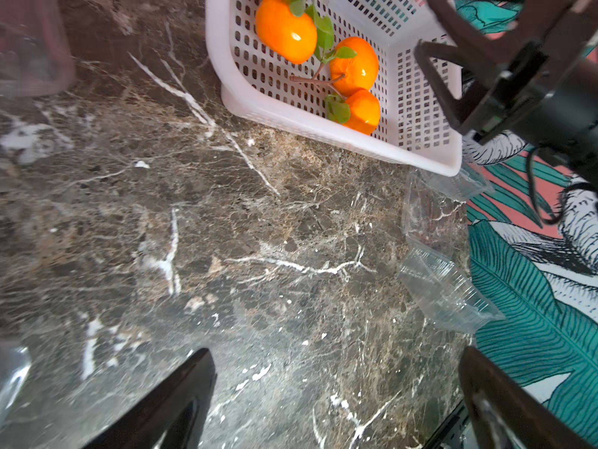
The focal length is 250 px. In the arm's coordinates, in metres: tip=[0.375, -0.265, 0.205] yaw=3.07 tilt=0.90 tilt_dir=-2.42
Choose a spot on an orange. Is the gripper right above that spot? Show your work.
Orange: at (359, 67)
Where the gripper would land: (201, 296)
Gap right in the picture ≈ 0.144 m
Gap up in the picture ≈ 0.244 m
Picture right, in the arm's axes = (cos(yaw), sin(yaw)) = (cos(3.07), sin(3.07)) = (-0.997, 0.072)
Picture up, in the arm's axes = (-sin(yaw), cos(yaw)) = (-0.072, -0.997)
Move = gap right × picture right + gap up × picture up = 0.144 × (-0.997, 0.072) + 0.244 × (-0.072, -0.997) = (-0.161, -0.233) m
Goal = tip + move = (0.375, -0.265) + (-0.161, -0.233) = (0.214, -0.498) m
Length of the move = √((-0.161)² + (-0.233)²) = 0.283 m
Lined up (within 0.02 m)? 0.283 ≥ 0.02, so no
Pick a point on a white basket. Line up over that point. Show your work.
White basket: at (414, 137)
Where the gripper would land: (201, 296)
Gap right in the picture ≈ 0.291 m
Gap up in the picture ≈ 0.208 m
Picture right, in the arm's axes = (cos(yaw), sin(yaw)) = (cos(3.07), sin(3.07)) = (-0.997, 0.072)
Picture up, in the arm's axes = (-sin(yaw), cos(yaw)) = (-0.072, -0.997)
Move = gap right × picture right + gap up × picture up = 0.291 × (-0.997, 0.072) + 0.208 × (-0.072, -0.997) = (-0.305, -0.186) m
Goal = tip + move = (0.375, -0.265) + (-0.305, -0.186) = (0.070, -0.451) m
Length of the move = √((-0.305)² + (-0.186)²) = 0.357 m
Lined up before the move (within 0.02 m)? 0.357 ≥ 0.02, so no
